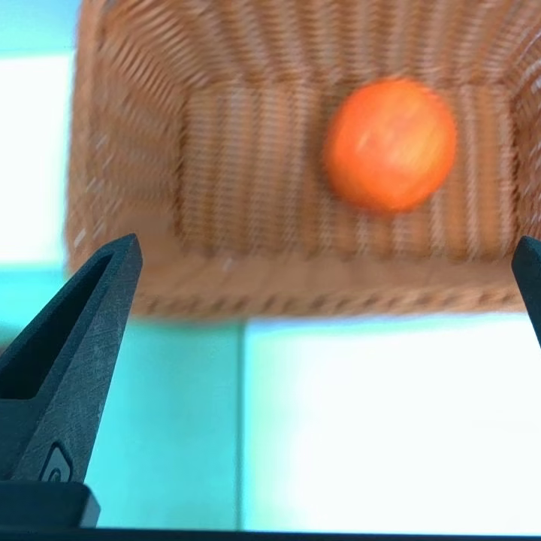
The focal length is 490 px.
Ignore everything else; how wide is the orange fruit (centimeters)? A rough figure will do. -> approx. 8 cm
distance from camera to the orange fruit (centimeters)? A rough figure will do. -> approx. 27 cm
